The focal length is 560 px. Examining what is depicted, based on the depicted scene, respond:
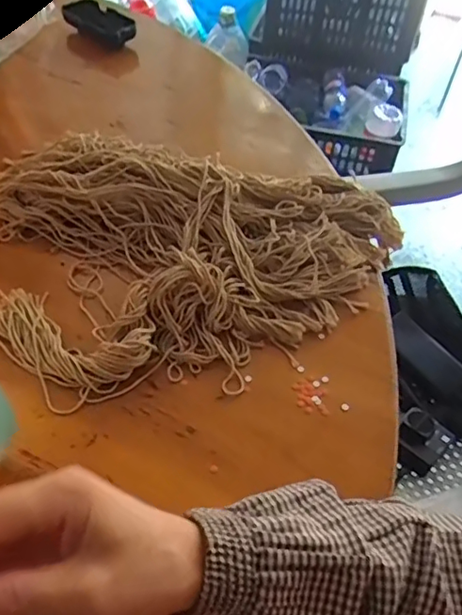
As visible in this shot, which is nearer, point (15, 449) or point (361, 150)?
point (15, 449)

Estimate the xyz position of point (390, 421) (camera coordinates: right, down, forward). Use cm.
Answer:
(11.6, 8.4, 41.0)

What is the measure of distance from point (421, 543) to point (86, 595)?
0.179m

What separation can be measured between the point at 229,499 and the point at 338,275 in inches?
8.51

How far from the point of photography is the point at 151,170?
20.34 inches

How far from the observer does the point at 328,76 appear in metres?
1.616

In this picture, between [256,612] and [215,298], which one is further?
[215,298]

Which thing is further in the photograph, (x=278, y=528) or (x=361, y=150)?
(x=361, y=150)

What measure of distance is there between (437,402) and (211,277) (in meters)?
0.572

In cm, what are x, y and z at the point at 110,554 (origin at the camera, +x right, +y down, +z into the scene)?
(-5.0, 10.2, 22.3)

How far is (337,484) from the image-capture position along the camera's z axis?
1.235ft

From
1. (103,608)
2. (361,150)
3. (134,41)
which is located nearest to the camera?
(103,608)

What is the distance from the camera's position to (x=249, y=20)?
198.0 cm

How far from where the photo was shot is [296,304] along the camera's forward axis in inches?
18.50

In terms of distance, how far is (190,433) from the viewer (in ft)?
1.290

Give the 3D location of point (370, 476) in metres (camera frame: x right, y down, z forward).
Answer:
(0.095, 0.116, 0.380)

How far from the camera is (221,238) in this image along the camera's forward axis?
0.485 m

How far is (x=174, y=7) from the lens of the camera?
6.720 ft

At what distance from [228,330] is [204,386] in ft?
0.169

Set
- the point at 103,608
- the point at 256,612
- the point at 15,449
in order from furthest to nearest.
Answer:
the point at 15,449
the point at 256,612
the point at 103,608

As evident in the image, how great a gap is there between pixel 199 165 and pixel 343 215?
141mm

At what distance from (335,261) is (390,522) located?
0.813 feet

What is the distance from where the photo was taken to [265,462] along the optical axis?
1.261 feet
